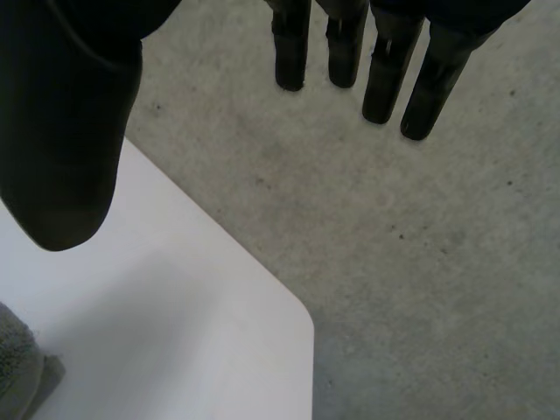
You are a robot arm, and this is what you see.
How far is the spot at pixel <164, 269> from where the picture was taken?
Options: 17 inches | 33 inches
17 inches

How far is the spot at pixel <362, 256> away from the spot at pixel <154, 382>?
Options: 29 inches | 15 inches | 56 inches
15 inches

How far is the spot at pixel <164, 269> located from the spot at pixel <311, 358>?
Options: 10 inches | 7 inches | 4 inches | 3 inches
10 inches

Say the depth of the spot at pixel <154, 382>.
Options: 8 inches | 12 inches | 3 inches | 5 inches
12 inches

